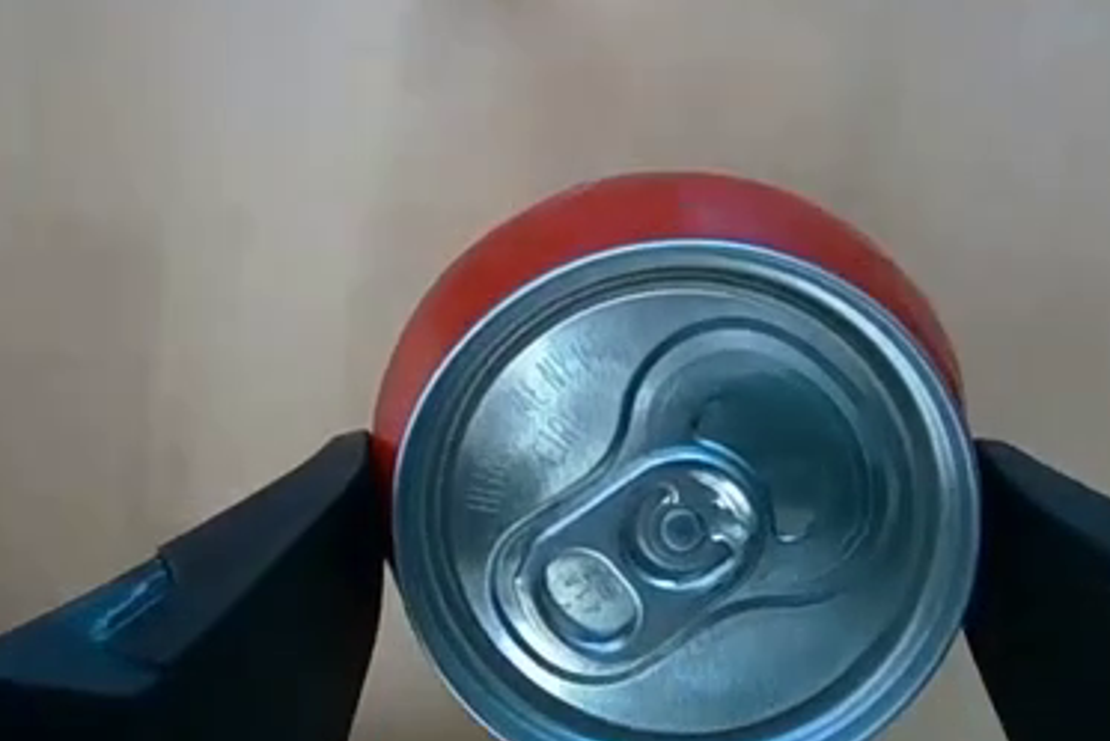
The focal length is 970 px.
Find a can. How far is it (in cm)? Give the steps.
Position in the image: (671, 432)
Endpoints: (394, 529), (967, 440)
Size in pixels = sqrt((967 - 394)**2 + (529 - 440)**2) = 580 px
Real size ~ 5.5 cm
Depth = focal length * real size / size in pixels = 970 * 5.5 / 580 = 9.2 cm
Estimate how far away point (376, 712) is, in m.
0.23
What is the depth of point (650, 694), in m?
0.10
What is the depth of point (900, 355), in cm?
8.7
